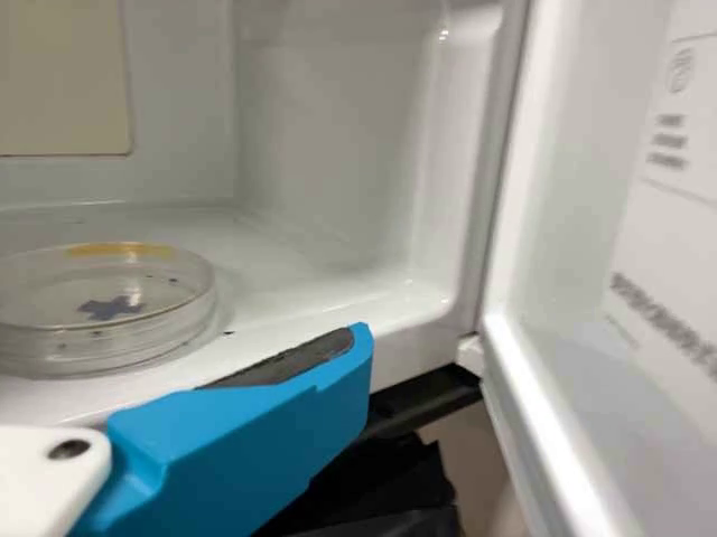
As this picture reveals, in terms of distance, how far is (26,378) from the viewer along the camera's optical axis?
0.181 metres

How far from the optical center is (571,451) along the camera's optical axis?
0.502ft

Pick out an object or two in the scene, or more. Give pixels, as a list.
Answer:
- white chamber [326, 145]

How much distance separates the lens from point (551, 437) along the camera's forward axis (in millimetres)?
157

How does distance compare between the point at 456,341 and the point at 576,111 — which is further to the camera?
the point at 456,341

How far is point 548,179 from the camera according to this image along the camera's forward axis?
200 mm

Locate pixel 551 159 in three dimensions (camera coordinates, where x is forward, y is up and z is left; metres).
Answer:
(0.198, 0.042, -0.075)

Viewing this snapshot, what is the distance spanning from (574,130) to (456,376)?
0.137 metres

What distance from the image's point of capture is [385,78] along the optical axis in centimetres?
26.9

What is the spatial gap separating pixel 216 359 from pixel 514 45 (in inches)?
7.02

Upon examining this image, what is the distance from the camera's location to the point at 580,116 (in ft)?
0.588

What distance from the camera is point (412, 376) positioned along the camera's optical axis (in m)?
0.249

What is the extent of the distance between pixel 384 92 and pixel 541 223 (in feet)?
0.386

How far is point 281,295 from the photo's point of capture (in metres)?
0.262

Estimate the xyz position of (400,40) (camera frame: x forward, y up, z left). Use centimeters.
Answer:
(25.7, 11.5, -2.1)

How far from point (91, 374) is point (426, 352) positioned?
147mm
